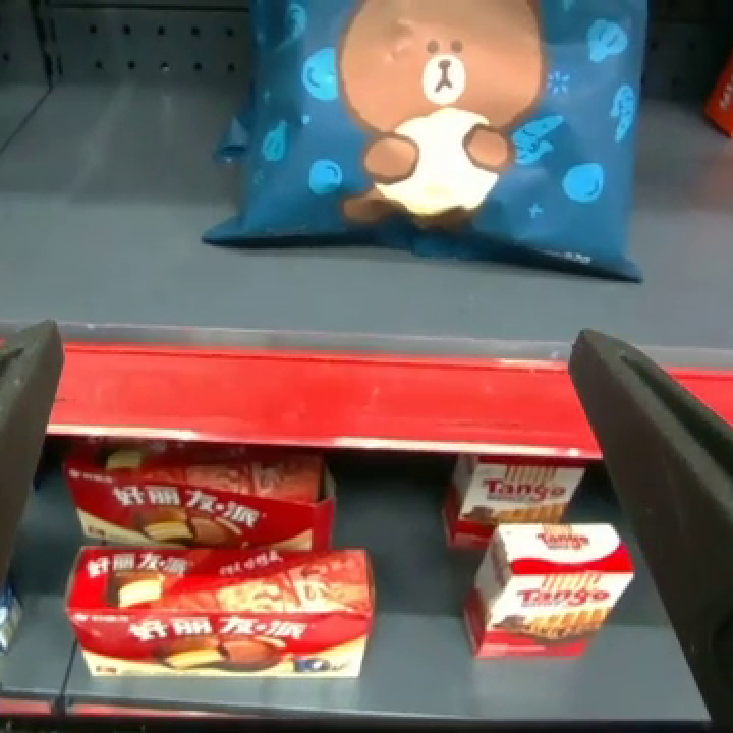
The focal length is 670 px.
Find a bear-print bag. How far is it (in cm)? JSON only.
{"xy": [428, 139], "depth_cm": 27.7}
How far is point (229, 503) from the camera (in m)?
0.61
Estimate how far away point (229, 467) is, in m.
0.62
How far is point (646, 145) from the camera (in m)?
0.43
